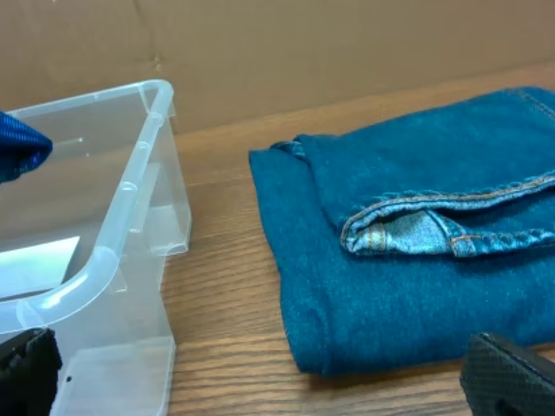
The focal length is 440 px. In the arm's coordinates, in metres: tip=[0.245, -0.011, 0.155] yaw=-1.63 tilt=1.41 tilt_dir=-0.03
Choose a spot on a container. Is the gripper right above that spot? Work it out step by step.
Container: pixel (38, 256)
Where the gripper would land: below the picture
Error right in the picture ≈ -0.257 m
Error up in the picture ≈ 0.260 m
Picture right, in the arm's axes = (cos(yaw), sin(yaw)) = (cos(-1.63), sin(-1.63)) = (-0.059, -0.998)
Picture up, in the arm's axes = (-sin(yaw), cos(yaw)) = (0.998, -0.059)
Move = error right * picture right + error up * picture up = -0.257 * (-0.059, -0.998) + 0.260 * (0.998, -0.059) = (0.275, 0.241) m
Target = tip + move = (0.245, -0.011) + (0.275, 0.241) = (0.520, 0.230) m
Distance to move = sqrt(0.275^2 + 0.241^2) = 0.366 m
Lined up (within 0.02 m)? 0.366 >= 0.02, so no
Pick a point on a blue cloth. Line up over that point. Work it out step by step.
Blue cloth: pixel (486, 216)
Where the gripper would land: below the picture
Error right in the picture ≈ 0.131 m
Error up in the picture ≈ 0.175 m
Picture right, in the arm's axes = (cos(yaw), sin(yaw)) = (cos(-1.63), sin(-1.63)) = (-0.059, -0.998)
Picture up, in the arm's axes = (-sin(yaw), cos(yaw)) = (0.998, -0.059)
Move = error right * picture right + error up * picture up = 0.131 * (-0.059, -0.998) + 0.175 * (0.998, -0.059) = (0.167, -0.141) m
Target = tip + move = (0.245, -0.011) + (0.167, -0.141) = (0.412, -0.152) m
Distance to move = sqrt(0.167^2 + (-0.141)^2) = 0.219 m
Lined up before moving (within 0.02 m)? 0.219 >= 0.02, so no
